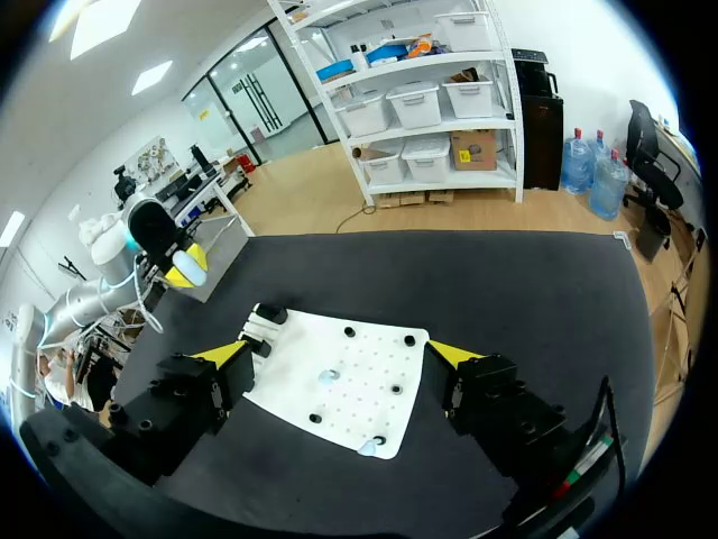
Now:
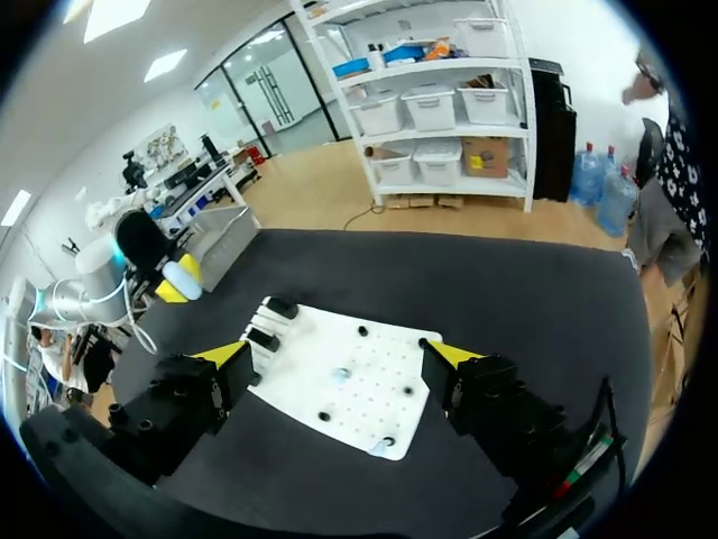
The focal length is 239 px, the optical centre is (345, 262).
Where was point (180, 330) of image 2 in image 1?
[176, 339]
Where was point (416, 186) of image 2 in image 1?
[406, 184]
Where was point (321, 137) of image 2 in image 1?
[310, 141]
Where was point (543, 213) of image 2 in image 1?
[535, 203]
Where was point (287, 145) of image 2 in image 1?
[277, 151]
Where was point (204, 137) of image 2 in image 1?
[194, 148]
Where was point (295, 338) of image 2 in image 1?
[285, 343]
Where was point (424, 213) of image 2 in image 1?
[415, 211]
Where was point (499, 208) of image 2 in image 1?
[490, 200]
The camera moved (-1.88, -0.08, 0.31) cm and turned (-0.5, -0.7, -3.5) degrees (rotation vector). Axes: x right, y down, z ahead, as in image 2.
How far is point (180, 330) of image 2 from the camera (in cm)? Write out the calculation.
Match in image 1: (176, 339)
Lens distortion: too large to triangulate
Depth by eye: about 44.4 cm
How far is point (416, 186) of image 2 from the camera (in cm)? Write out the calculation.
Match in image 1: (406, 184)
Lens distortion: small
Corrected for the turn = (406, 184) rotated by (0.5, 0.7, 3.5) degrees = (414, 185)
Parallax in x = 414 - 416 = -2 px, too small to triangulate
Depth by eye: about 156.3 cm
